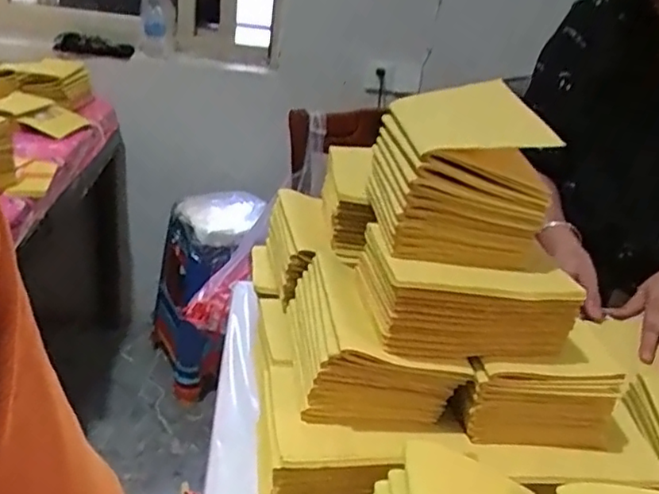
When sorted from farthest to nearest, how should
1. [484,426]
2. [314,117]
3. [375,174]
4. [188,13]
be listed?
1. [188,13]
2. [314,117]
3. [375,174]
4. [484,426]

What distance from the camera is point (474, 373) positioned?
51.4 centimetres

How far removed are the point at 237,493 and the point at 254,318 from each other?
0.819ft

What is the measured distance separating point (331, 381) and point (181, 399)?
158.3 cm

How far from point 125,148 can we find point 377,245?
171.4 centimetres

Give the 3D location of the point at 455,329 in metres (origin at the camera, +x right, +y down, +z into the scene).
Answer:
(0.101, 0.066, 0.506)

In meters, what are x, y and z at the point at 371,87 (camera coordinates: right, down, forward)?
(0.136, -0.511, 2.020)

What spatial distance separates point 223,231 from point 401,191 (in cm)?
126.8

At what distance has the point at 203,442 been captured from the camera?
6.252 ft

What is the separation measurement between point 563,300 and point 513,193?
95mm

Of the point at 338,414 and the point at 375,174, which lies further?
the point at 375,174

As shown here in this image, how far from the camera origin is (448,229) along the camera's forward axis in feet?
1.656

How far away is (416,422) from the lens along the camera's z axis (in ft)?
1.761

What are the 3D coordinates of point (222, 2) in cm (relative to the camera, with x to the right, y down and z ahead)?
(-32.9, -75.2, 193.9)

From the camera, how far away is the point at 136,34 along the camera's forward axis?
1.981 metres

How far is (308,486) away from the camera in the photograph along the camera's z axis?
48.9 centimetres

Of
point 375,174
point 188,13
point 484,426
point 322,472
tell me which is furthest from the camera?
point 188,13

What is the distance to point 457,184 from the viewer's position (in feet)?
1.598

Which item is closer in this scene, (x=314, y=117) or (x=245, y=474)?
(x=245, y=474)

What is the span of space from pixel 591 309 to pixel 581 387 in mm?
274

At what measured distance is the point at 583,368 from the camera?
1.705ft

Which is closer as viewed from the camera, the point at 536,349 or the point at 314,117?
the point at 536,349

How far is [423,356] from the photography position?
509 mm
